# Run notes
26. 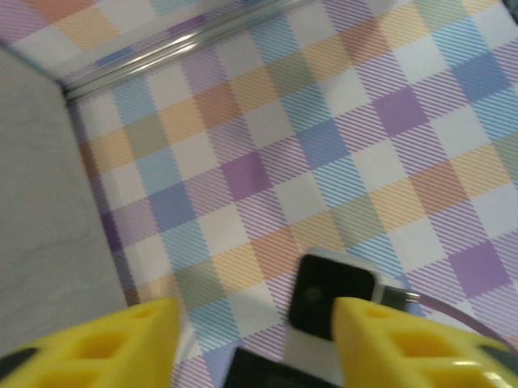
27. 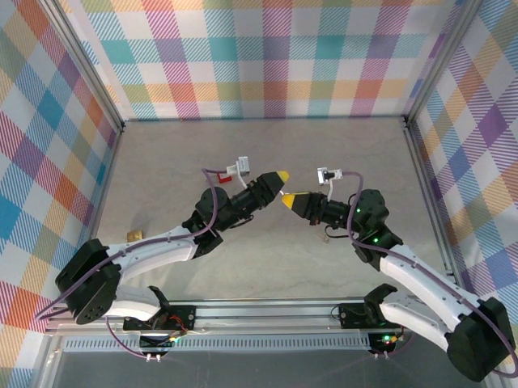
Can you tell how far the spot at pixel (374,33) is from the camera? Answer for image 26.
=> Roughly 69.7 cm.
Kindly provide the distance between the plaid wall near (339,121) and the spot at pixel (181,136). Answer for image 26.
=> roughly 35.0 cm
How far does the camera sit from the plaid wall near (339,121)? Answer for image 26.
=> Depth: 68.1 cm.
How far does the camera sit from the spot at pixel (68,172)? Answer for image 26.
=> The spot at pixel (68,172) sits about 57.9 cm away.
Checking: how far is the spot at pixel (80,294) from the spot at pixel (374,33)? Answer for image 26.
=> Around 76.9 cm, point to point.
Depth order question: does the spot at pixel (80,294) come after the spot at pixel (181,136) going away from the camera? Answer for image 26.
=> no
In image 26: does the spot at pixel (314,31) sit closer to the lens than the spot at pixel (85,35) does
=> no
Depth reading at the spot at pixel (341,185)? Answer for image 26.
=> Looks like 66.2 cm.
